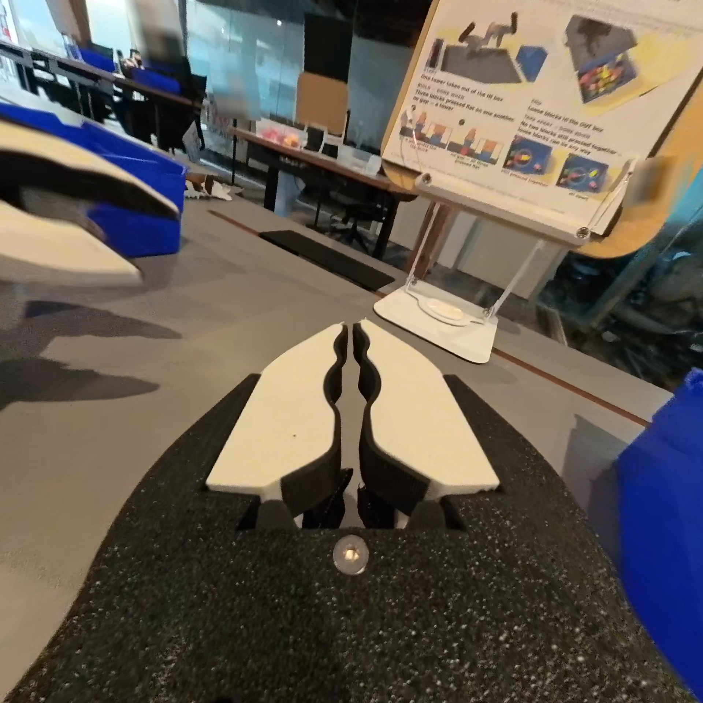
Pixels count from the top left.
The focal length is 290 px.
depth of the point at [307, 100]
Report lengths in cm.
Depth: 171.5 cm.
What is the distance between the camera and the point at [130, 299] (cm)?
27.8 cm, roughly.
For this photo, is the point at [510, 304] or the point at [614, 443] closer to the camera?
The point at [614, 443], it seems.
How far is the point at [680, 392] away from the point at [307, 100] (cm)?
It comes to 216.3 cm.
Farther one, the point at [680, 392] or the point at [349, 471]?
I'd go with the point at [680, 392].
Can you tell how far the point at [695, 603] is from the camera (cm)?
The camera is 12.9 cm from the point at [695, 603].
